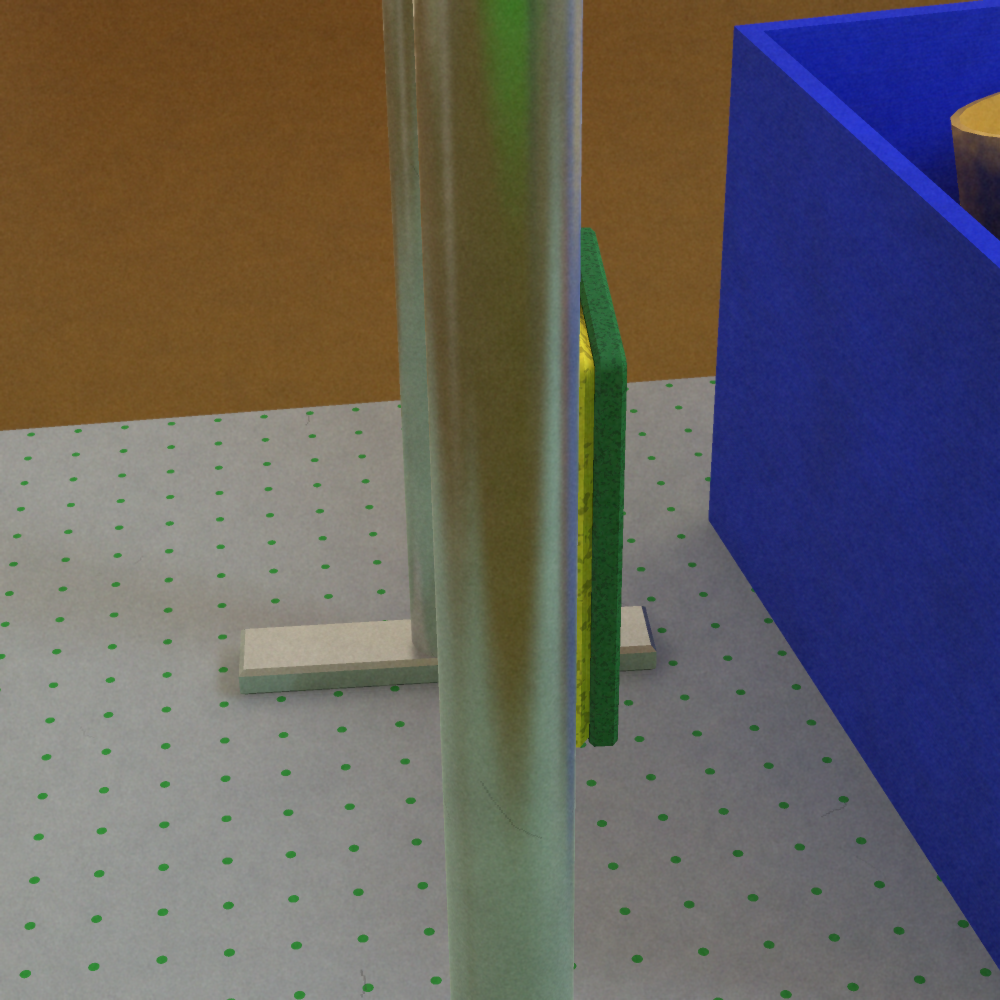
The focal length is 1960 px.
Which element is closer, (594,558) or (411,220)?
(594,558)

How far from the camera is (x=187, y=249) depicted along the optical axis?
9.699 ft

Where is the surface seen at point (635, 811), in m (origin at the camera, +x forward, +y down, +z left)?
(0.693, 0.110, -0.048)

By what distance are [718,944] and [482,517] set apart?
32.9cm

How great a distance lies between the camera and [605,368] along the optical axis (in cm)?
36.4

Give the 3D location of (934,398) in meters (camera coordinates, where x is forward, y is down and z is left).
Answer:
(0.612, -0.032, -0.135)

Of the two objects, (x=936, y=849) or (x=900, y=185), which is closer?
(x=900, y=185)

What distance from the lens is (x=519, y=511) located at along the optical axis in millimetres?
349

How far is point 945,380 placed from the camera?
0.602 metres

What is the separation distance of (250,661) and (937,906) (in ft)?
0.886

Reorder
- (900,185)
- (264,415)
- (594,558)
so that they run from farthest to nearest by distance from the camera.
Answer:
(264,415) → (900,185) → (594,558)

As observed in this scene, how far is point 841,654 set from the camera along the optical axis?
0.721m

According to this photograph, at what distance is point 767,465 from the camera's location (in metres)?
0.768

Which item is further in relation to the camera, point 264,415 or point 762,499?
point 264,415

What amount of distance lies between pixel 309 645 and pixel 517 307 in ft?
1.465

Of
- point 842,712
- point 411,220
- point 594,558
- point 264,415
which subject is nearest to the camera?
point 594,558

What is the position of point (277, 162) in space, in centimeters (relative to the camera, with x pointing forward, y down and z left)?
(323.4, -55.6, 36.6)

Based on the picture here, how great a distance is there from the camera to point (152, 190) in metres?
3.144

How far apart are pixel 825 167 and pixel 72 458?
397 millimetres

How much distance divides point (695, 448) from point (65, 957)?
391mm

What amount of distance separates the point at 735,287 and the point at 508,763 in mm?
426

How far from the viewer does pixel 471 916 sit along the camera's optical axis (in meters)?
0.405

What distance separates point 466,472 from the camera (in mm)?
347
